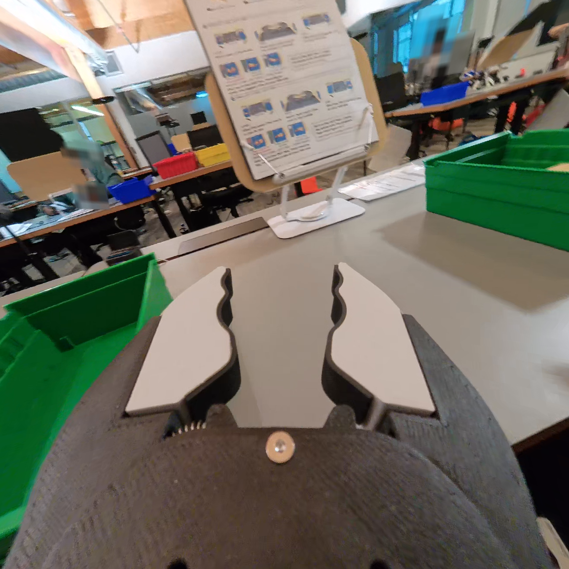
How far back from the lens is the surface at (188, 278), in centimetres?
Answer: 50.8 centimetres
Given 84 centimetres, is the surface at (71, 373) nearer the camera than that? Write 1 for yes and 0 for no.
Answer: 1
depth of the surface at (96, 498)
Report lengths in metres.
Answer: 0.043 metres
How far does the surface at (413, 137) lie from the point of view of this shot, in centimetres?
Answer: 230.9 centimetres
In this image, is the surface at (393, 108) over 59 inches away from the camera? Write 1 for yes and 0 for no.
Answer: 1
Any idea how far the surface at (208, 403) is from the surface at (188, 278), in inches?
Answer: 18.8 inches
